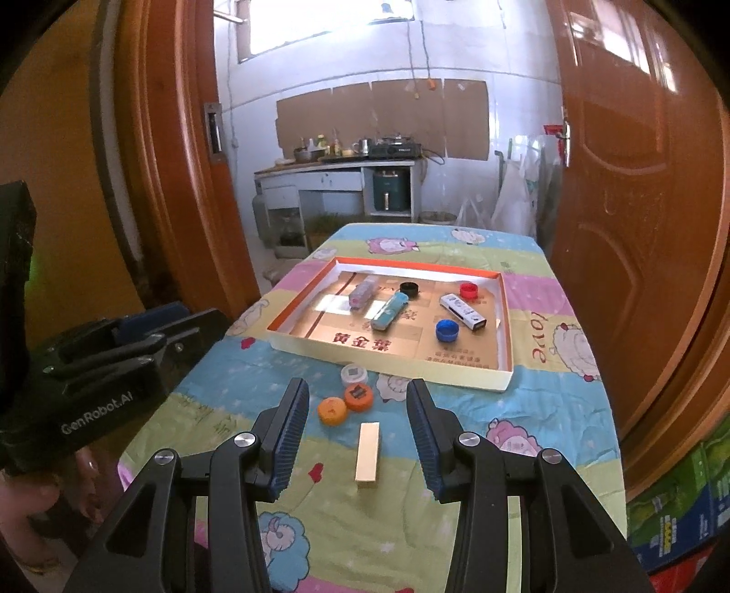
How much distance separates the camera from the point at (294, 130)?
Answer: The point at (294, 130) has a depth from the camera of 2.089 m.
State how much farther from the camera the point at (351, 427) is than the block near (367, 451).
Answer: The point at (351, 427) sits deeper in the scene than the block near (367, 451), by 0.042 m.
What is the depth value of the point at (309, 121)?
Answer: The distance from the camera to the point at (309, 121) is 2.008 m.
The point at (299, 513) vs the point at (470, 118): is the first one farther from the camera? (yes/no)
Answer: no
